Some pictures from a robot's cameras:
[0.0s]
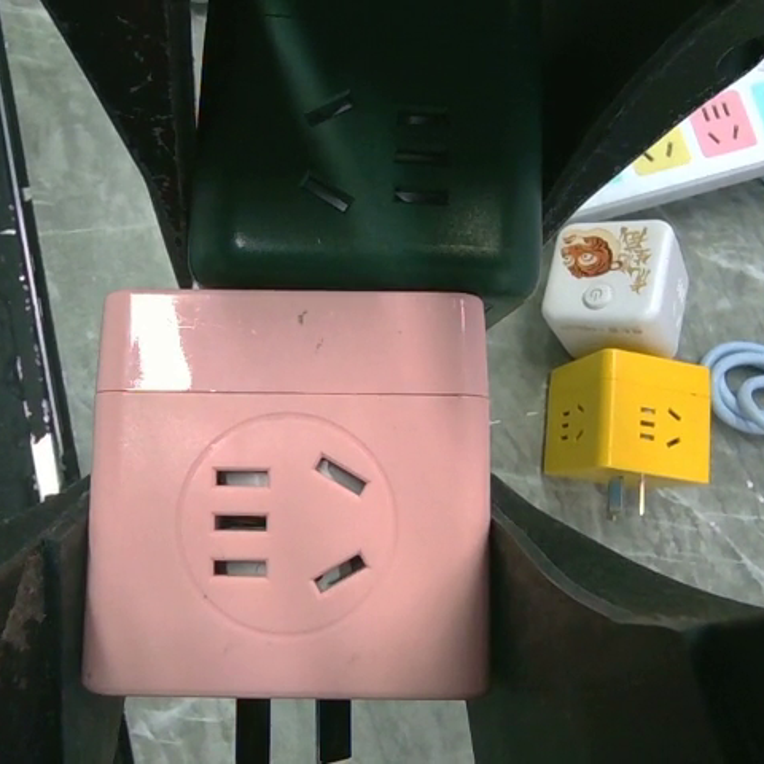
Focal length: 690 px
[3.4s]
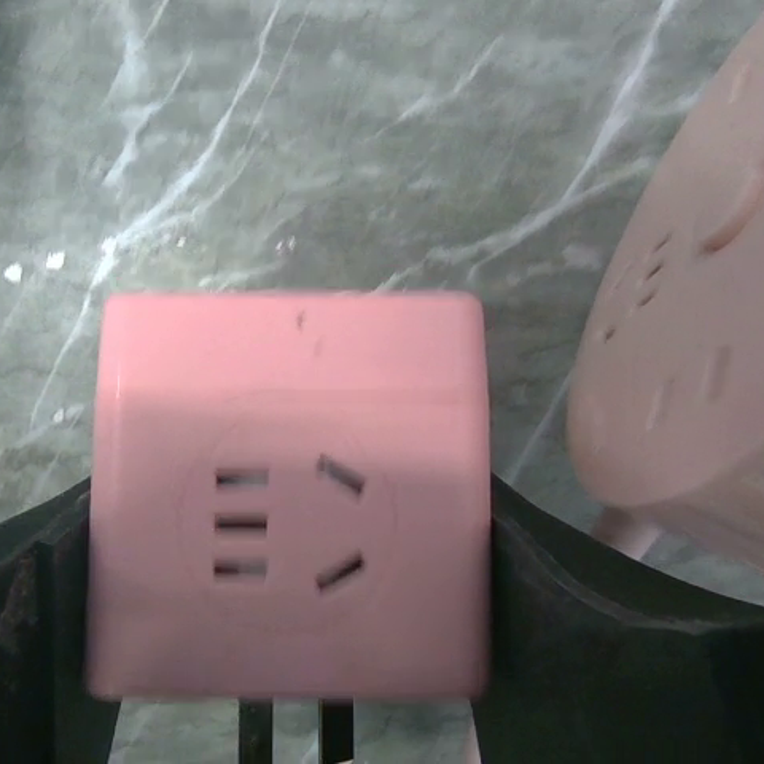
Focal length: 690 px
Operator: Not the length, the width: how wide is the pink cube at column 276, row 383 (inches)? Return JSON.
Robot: {"result_in": 2.3}
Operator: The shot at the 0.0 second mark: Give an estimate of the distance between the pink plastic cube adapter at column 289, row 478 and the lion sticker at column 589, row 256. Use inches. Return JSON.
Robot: {"result_in": 11.5}
